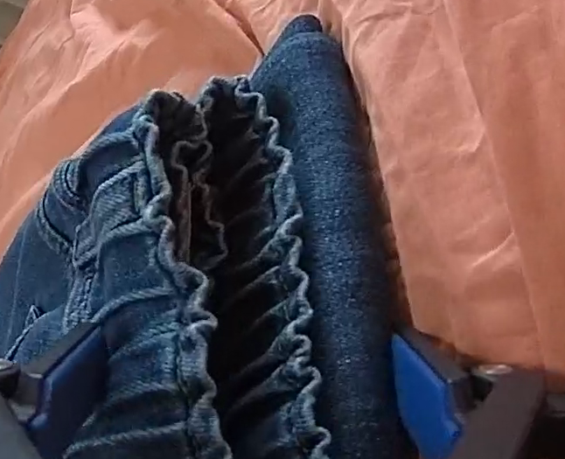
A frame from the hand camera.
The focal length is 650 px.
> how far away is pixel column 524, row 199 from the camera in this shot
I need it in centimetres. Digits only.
12.2
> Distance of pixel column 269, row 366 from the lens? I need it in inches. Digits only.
5.2
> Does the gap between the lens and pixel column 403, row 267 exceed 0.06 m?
yes
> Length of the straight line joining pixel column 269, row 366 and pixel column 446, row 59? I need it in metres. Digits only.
0.084
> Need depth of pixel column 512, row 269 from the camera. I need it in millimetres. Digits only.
123
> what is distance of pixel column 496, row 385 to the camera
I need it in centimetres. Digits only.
9.0
